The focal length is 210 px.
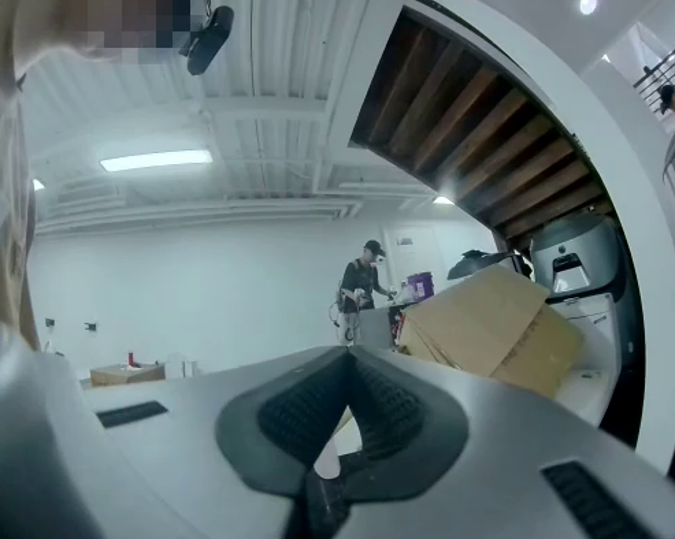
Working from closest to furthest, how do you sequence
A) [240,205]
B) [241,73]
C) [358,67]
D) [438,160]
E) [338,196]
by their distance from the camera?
[358,67] → [241,73] → [438,160] → [240,205] → [338,196]

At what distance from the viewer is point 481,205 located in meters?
1.89

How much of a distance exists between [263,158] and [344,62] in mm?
1466

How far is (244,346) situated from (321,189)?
230.0cm

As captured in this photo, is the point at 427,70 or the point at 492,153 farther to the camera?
the point at 492,153

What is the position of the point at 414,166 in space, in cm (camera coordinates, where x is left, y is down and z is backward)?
(-79.7, -107.2, -189.7)

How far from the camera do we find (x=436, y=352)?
0.49 metres

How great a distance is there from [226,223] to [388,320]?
285.6cm

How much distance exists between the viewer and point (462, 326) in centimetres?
49.0

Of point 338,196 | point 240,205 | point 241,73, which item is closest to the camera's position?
point 241,73

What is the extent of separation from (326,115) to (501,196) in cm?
185.2

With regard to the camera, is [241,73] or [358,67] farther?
[241,73]

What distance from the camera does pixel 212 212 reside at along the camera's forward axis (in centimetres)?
254.9

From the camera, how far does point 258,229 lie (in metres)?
3.00

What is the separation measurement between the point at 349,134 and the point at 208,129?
1296 millimetres

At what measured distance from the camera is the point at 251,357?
8.561ft

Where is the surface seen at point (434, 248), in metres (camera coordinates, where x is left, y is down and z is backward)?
(-1.714, -0.352, -3.398)

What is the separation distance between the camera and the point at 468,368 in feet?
1.29

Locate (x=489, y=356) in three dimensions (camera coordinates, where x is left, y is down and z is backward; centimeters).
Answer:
(-35.6, 21.8, -40.9)

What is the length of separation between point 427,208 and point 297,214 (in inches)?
94.85

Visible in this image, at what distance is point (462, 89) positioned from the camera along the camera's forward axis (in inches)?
41.78

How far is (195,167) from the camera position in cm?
210.5

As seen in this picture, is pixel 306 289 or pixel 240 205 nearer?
pixel 240 205
